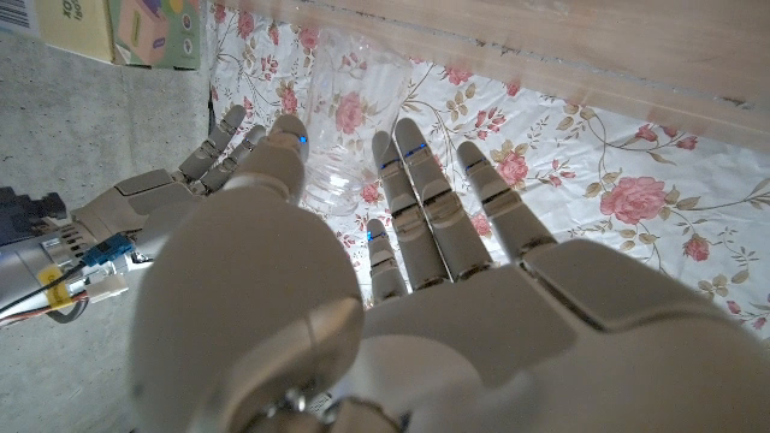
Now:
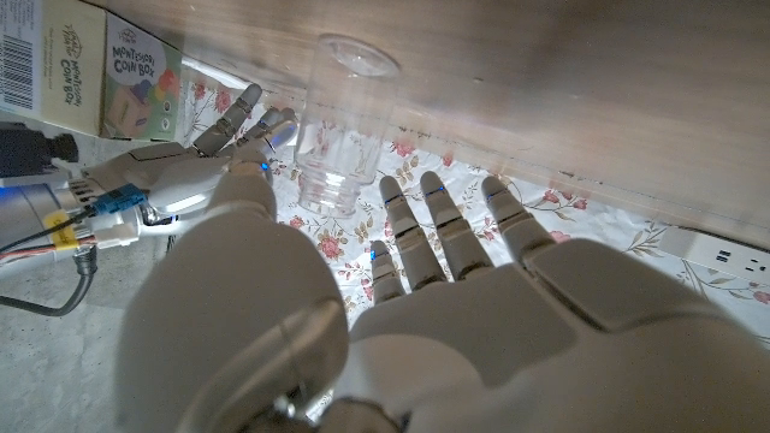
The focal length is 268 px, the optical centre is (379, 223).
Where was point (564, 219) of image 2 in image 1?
[661, 162]
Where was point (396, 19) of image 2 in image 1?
out of view
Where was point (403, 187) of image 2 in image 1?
[453, 123]
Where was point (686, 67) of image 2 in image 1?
out of view
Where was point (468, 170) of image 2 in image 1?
[539, 100]
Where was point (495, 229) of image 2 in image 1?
[564, 173]
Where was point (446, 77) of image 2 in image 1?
out of view
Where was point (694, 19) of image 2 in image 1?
out of view
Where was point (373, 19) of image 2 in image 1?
out of view
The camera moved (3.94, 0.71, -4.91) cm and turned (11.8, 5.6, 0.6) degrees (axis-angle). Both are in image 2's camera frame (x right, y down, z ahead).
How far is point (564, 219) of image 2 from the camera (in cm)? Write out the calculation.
Same point in image 1: (661, 162)
Lens distortion: small
Corrected for the turn = (661, 162) rotated by (-11.8, -5.6, -0.6) degrees = (605, 219)
Parallax in x = 605 − 564 = 41 px
Pixels from centre = 605 − 379 = 226 px
Depth = (focal length × move right − pixels from centre × move ahead) / parallax = (268 × 3.94 − 226 × (-4.91)) / 41 = (1055.92 − (-1109.66)) / 41 = 2165.58 / 41 = 52.8 cm
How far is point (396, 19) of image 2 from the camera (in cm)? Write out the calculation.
Same point in image 1: out of view, so can't triangulate
Estimated depth ≈ 9.2 cm
